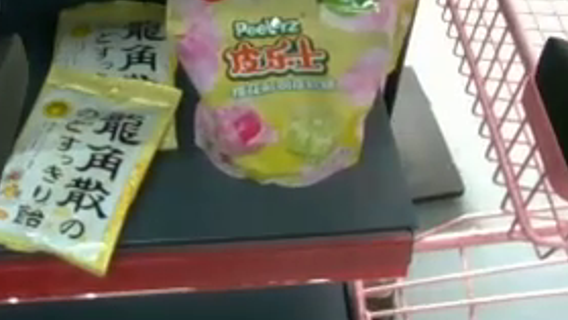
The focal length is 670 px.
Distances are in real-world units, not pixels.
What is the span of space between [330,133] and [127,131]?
18.3 centimetres

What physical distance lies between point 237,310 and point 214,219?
39.7 cm

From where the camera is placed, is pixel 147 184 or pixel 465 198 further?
pixel 465 198

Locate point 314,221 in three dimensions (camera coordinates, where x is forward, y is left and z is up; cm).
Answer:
(59.2, -2.4, -5.1)

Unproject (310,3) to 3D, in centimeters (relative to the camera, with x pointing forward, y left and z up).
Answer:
(49.3, -1.9, 11.6)

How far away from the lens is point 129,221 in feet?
1.90

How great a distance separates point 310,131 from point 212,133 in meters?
0.09

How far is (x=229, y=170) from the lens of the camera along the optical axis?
607 millimetres

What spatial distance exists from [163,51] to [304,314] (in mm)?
458

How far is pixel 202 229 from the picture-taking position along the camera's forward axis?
0.58 metres

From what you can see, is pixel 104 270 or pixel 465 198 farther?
pixel 465 198

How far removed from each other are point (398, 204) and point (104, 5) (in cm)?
36.9

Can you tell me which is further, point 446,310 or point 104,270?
point 446,310

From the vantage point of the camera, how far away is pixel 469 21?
0.53 meters

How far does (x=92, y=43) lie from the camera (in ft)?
2.18

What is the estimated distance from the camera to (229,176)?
610 millimetres

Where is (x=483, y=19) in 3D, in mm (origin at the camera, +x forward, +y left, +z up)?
(504, -146, 105)

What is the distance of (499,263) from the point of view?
1.16 m

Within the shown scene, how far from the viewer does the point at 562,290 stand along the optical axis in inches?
44.48

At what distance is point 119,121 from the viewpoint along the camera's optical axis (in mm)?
608

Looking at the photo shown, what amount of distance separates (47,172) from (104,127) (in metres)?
0.07
